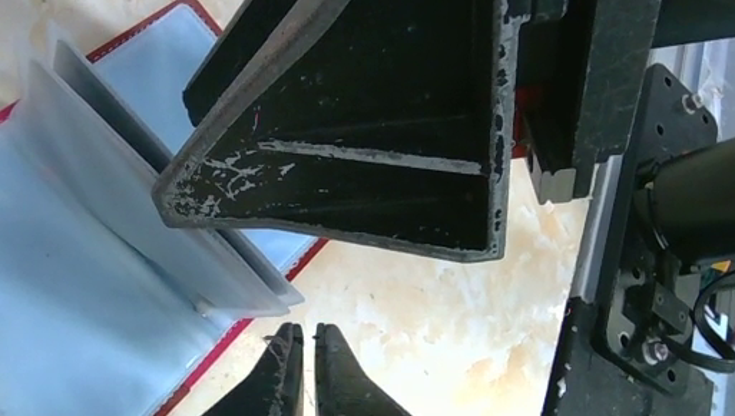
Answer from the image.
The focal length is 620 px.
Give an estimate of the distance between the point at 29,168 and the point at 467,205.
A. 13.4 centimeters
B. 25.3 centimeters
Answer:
A
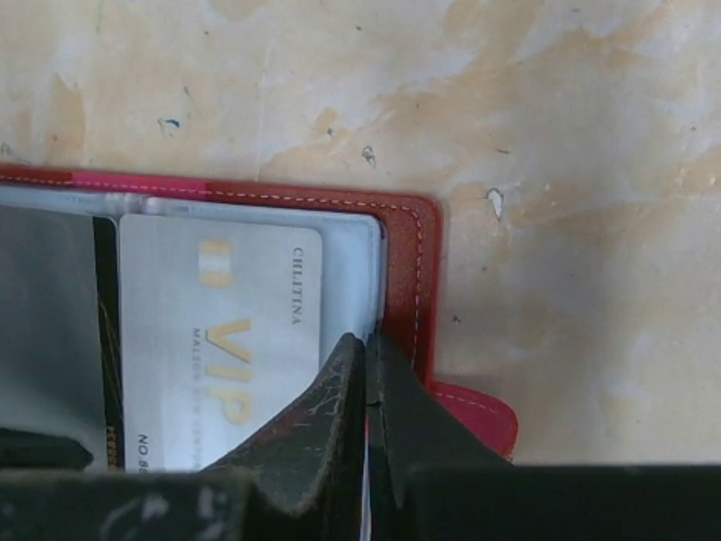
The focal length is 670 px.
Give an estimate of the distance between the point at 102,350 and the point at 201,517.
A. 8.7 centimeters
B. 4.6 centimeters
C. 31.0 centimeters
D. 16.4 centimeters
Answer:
D
